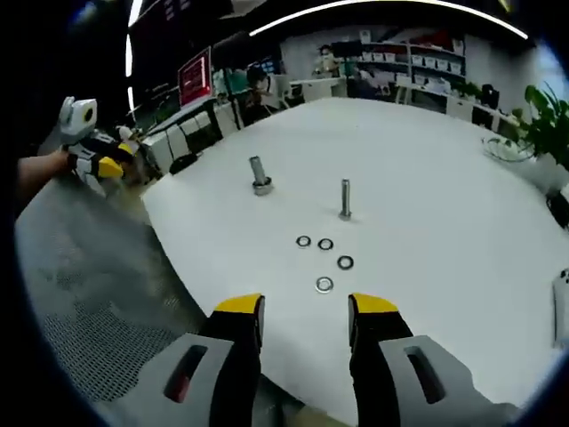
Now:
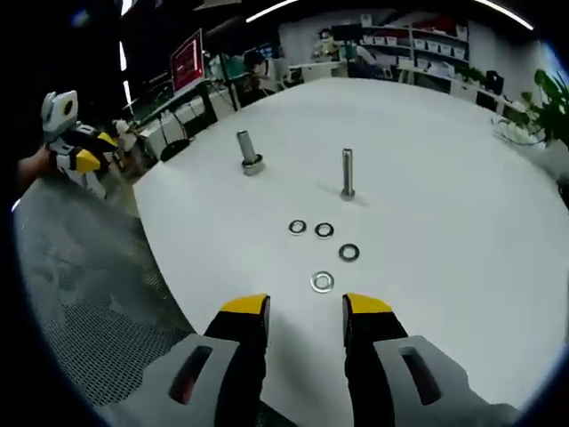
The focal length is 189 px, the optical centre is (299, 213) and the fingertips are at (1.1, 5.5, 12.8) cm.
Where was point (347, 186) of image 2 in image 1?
[344, 208]
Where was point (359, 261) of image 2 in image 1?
[354, 270]
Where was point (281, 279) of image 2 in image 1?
[287, 285]
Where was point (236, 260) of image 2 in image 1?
[249, 268]
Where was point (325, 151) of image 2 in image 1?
[326, 176]
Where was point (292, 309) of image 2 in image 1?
[296, 309]
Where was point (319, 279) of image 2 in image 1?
[321, 282]
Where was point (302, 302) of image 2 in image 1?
[306, 303]
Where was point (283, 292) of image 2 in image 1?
[287, 295]
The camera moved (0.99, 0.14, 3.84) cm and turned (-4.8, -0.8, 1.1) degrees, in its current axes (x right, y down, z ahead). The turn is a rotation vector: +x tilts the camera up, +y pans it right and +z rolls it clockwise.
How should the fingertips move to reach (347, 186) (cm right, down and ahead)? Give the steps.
In image 1: (344, 208)
Lens distortion: small
With the camera's turn undone = (344, 208) rotated by (4.8, 0.8, -1.1) degrees = (347, 191)
Disparity in y = 191 - 186 = 5 px, too small to triangulate
Depth ≈ 20.2 cm
Right of the camera ≈ 5.3 cm
Down from the camera ≈ -3.0 cm
From the fingertips = (right, down, depth) - fingertips = (5.3, -3.0, 20.2) - (1.1, 5.5, 12.8) = (4.2, -8.5, 7.4) cm
Between the fingers? no
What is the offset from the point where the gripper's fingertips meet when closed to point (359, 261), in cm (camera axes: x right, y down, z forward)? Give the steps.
In image 1: (354, 270)
Lens distortion: small
With the camera's turn undone = (354, 270) rotated by (4.8, 0.8, -1.1) degrees = (357, 252)
Disparity in y = 252 - 261 = -9 px, too small to triangulate
Depth ≈ 15.7 cm
Right of the camera ≈ 5.3 cm
Down from the camera ≈ 4.3 cm
From the fingertips = (right, down, depth) - fingertips = (5.3, 4.3, 15.7) - (1.1, 5.5, 12.8) = (4.2, -1.2, 2.9) cm
Between the fingers? no
